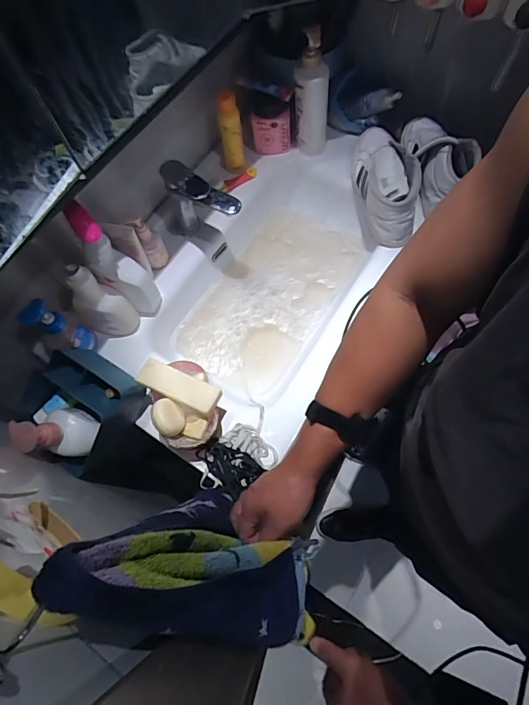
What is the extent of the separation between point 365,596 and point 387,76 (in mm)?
1446

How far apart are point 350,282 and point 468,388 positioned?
2.065 feet

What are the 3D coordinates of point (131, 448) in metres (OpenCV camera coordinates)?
(-0.455, 0.327, 1.389)

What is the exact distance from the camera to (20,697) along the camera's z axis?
0.19 meters

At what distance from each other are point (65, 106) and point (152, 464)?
1182 mm

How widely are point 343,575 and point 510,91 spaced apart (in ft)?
4.43

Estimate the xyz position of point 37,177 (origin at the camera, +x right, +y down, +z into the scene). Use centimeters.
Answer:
(-26.9, -20.8, 48.1)

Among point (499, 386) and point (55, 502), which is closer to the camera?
point (499, 386)

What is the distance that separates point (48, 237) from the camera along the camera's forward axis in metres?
0.71

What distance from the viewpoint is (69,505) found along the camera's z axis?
511mm

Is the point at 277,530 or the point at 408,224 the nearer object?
the point at 277,530

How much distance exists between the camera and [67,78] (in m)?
0.46

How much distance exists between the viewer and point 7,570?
234 millimetres

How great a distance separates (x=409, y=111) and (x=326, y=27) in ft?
0.82

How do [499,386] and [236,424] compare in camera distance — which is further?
[236,424]

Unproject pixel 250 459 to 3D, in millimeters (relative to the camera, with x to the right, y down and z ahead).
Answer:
(-22, 173, 656)

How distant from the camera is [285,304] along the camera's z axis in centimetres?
92.5

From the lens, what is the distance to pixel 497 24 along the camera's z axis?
664 mm

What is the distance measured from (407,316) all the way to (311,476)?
0.21 metres

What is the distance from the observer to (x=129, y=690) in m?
0.22

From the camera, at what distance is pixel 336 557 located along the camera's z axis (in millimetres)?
1339

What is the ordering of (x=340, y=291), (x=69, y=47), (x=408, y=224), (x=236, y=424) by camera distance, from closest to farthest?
1. (x=69, y=47)
2. (x=236, y=424)
3. (x=408, y=224)
4. (x=340, y=291)

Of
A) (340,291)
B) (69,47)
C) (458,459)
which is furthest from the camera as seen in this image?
(340,291)
